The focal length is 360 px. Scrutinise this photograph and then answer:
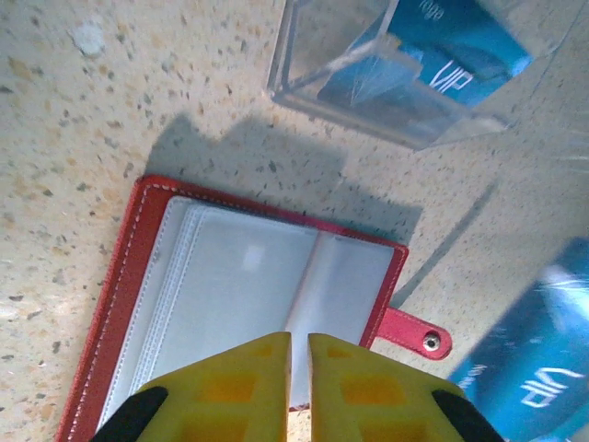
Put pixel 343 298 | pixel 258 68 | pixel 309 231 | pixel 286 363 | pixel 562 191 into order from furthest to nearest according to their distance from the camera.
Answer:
pixel 562 191 > pixel 343 298 > pixel 309 231 > pixel 258 68 > pixel 286 363

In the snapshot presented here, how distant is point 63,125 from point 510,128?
279mm

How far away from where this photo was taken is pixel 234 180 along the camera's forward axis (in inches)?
5.34

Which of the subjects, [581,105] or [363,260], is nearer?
[363,260]

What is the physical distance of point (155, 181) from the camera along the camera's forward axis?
0.111 metres

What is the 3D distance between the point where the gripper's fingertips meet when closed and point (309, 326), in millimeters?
80

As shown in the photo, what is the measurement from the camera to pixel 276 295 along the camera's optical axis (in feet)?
0.498

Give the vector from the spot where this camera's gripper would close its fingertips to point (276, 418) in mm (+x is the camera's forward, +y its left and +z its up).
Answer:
(-37, 4, 3)

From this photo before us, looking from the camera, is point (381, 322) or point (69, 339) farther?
point (381, 322)

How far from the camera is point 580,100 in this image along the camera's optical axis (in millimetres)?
328

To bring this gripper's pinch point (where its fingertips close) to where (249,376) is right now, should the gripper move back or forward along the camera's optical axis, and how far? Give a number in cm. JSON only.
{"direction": "back", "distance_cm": 2.5}

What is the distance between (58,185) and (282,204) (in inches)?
3.20

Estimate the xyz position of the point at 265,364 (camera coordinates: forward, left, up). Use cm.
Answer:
(7.2, 0.6, -2.9)

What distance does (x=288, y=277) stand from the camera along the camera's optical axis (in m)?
0.152

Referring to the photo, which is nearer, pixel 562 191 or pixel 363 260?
pixel 363 260

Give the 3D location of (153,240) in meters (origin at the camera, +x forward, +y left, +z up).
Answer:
(0.116, 0.046, -0.007)

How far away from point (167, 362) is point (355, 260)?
0.323 ft

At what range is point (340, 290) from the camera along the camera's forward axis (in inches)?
7.07

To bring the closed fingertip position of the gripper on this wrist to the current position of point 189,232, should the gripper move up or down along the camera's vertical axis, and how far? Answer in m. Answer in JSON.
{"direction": "up", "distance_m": 0.030}

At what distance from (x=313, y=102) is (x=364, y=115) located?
30mm

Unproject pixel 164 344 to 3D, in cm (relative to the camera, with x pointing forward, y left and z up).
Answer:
(12.7, 4.6, -4.4)

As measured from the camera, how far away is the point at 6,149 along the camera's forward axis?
0.302 ft

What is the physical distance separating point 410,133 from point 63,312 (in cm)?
16.6

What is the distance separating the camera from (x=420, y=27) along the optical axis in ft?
0.390

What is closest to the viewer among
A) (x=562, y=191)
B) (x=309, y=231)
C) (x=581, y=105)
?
(x=309, y=231)

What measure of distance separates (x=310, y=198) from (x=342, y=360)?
0.097 m

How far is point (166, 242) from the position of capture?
0.118 metres
